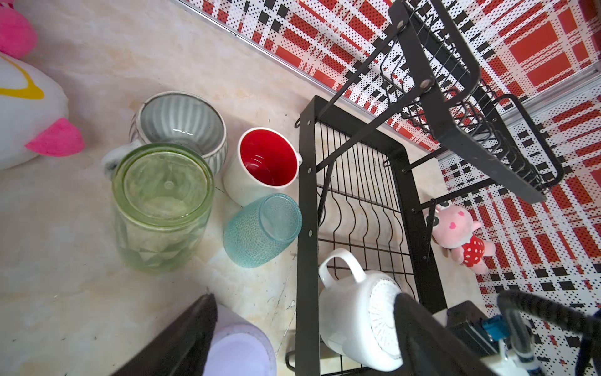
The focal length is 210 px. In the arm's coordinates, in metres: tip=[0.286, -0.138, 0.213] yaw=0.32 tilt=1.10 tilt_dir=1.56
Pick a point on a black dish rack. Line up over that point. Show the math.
Black dish rack: at (360, 204)
Where the gripper would land: (208, 314)
Error right in the picture: about 0.245 m
Error up in the picture: about 0.182 m
Picture right, in the arm's axes = (cos(yaw), sin(yaw)) = (cos(0.32), sin(0.32)) = (0.949, 0.315)
Picture up, in the arm's axes = (-sin(yaw), cos(yaw)) = (-0.315, 0.949)
Move = error right * picture right + error up * picture up = 0.245 * (0.949, 0.315) + 0.182 * (-0.315, 0.949) = (0.175, 0.250) m
Goal = tip + move = (0.286, -0.138) + (0.175, 0.250) = (0.461, 0.112) m
Length of the move = sqrt(0.175^2 + 0.250^2) = 0.305 m
Lined up to begin with (within 0.02 m)? 0.305 >= 0.02, so no
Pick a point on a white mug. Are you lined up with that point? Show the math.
White mug: at (357, 329)
Where the gripper would land: (208, 314)
Error right in the picture: about 0.124 m
Error up in the picture: about -0.013 m
Picture right, in the arm's axes = (cos(yaw), sin(yaw)) = (cos(0.32), sin(0.32)) = (0.949, 0.315)
Picture up, in the arm's axes = (-sin(yaw), cos(yaw)) = (-0.315, 0.949)
Move = error right * picture right + error up * picture up = 0.124 * (0.949, 0.315) + (-0.013) * (-0.315, 0.949) = (0.122, 0.027) m
Goal = tip + move = (0.286, -0.138) + (0.122, 0.027) = (0.408, -0.111) m
Length of the move = sqrt(0.122^2 + 0.027^2) = 0.125 m
Lined up (within 0.02 m)? 0.125 >= 0.02, so no
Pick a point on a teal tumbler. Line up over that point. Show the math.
Teal tumbler: at (259, 232)
Where the gripper would land: (208, 314)
Error right in the picture: about 0.018 m
Error up in the picture: about 0.067 m
Picture right, in the arm's axes = (cos(yaw), sin(yaw)) = (cos(0.32), sin(0.32)) = (0.949, 0.315)
Picture up, in the arm's axes = (-sin(yaw), cos(yaw)) = (-0.315, 0.949)
Move = error right * picture right + error up * picture up = 0.018 * (0.949, 0.315) + 0.067 * (-0.315, 0.949) = (-0.004, 0.069) m
Goal = tip + move = (0.286, -0.138) + (-0.004, 0.069) = (0.282, -0.069) m
Length of the move = sqrt((-0.004)^2 + 0.069^2) = 0.069 m
Lined up to begin with (within 0.02 m)? 0.069 >= 0.02, so no
